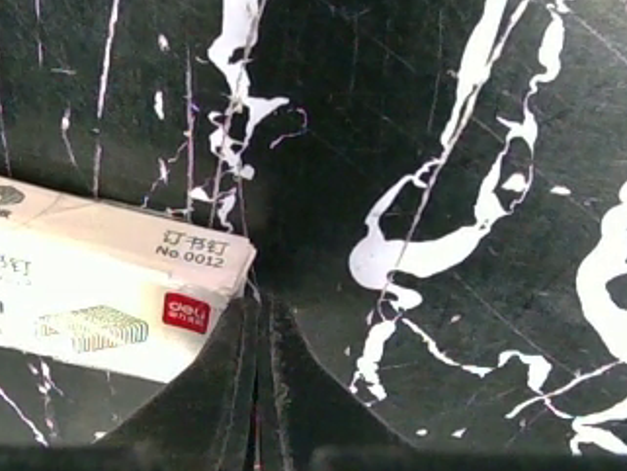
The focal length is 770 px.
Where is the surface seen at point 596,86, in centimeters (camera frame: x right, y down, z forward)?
(4.1, -2.2, 11.3)

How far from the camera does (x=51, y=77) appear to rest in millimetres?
127

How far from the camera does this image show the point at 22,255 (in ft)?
0.43

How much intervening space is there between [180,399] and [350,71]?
0.183 feet

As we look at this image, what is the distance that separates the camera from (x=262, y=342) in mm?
117

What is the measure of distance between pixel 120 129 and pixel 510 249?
71 mm

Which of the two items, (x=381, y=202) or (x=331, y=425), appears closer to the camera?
(x=331, y=425)

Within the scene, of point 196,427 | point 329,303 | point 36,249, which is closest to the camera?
point 196,427

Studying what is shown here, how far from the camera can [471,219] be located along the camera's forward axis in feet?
0.44

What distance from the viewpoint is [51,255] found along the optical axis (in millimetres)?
131

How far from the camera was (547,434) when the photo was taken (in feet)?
0.56

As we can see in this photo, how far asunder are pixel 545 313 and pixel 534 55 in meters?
0.05

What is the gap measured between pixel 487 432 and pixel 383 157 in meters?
0.08

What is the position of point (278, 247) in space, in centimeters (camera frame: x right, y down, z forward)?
(-0.7, 0.2, 14.5)

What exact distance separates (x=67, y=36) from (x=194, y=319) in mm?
53

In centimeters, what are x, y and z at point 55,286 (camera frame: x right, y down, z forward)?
(-4.6, 0.9, 13.5)

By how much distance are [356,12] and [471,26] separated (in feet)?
0.05

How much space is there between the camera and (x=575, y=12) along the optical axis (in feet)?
0.35

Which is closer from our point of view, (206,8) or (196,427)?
(196,427)

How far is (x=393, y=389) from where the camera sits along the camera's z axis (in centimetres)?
16.9

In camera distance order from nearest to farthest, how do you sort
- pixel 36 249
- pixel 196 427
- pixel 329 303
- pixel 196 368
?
pixel 196 427, pixel 196 368, pixel 36 249, pixel 329 303

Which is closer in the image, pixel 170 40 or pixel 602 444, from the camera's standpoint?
pixel 170 40

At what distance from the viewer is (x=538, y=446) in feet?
0.57
